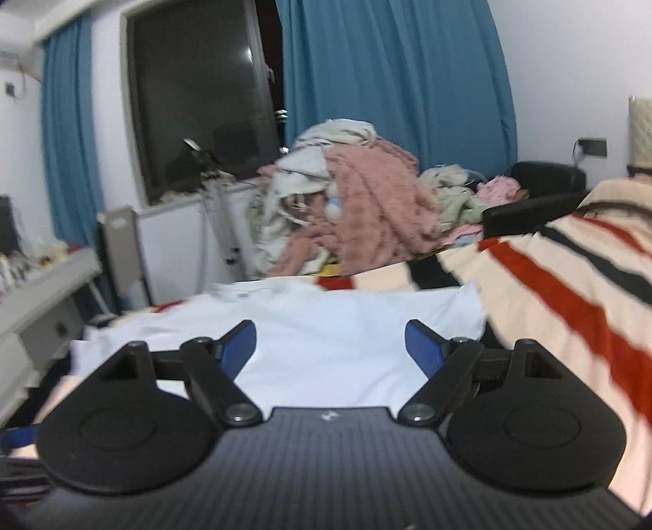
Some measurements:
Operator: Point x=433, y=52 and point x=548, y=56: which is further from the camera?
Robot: Point x=433, y=52
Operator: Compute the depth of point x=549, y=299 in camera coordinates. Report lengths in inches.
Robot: About 17.0 inches
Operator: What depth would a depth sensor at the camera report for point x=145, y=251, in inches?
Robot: About 65.3 inches
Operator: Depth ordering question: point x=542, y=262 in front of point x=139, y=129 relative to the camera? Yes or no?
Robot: Yes
